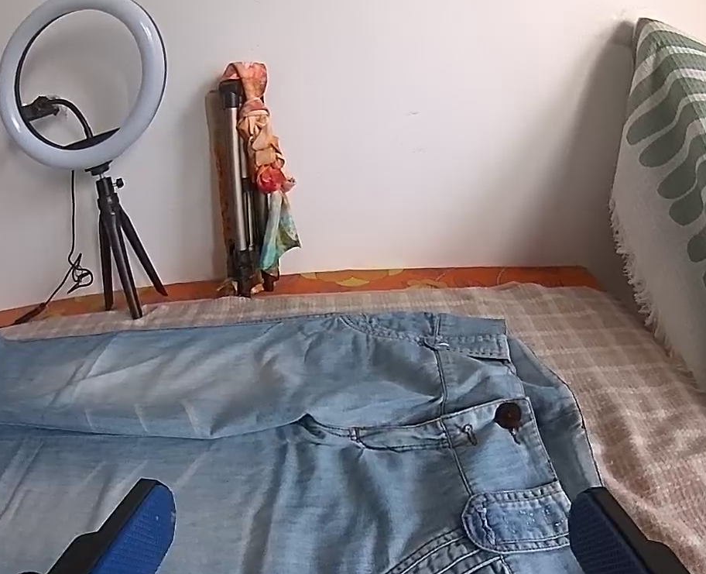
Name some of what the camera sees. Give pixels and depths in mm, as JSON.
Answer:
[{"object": "dark button", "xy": [511, 414], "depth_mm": 376}]

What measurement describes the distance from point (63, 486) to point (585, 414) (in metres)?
0.494

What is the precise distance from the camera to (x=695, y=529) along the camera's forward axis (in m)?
0.268

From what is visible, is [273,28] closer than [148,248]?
Yes

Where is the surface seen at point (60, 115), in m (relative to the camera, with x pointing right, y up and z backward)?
(-0.444, 0.278, -0.599)

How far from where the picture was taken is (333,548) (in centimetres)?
29.3

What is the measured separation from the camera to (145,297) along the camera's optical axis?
0.704 metres

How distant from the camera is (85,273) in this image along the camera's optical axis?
73.5 centimetres

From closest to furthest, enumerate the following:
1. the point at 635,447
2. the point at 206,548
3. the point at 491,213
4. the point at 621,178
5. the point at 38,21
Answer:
the point at 206,548
the point at 635,447
the point at 38,21
the point at 621,178
the point at 491,213

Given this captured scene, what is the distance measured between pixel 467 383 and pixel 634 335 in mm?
290

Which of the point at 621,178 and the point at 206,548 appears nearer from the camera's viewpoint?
the point at 206,548

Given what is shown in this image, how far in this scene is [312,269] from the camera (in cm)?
73.9

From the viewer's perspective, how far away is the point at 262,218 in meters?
0.642

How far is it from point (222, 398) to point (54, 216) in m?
0.504

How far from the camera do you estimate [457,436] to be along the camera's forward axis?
37.2 cm

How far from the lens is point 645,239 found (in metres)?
0.548

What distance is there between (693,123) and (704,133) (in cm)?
2.2

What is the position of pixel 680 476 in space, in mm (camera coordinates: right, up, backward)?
(281, -152, -313)
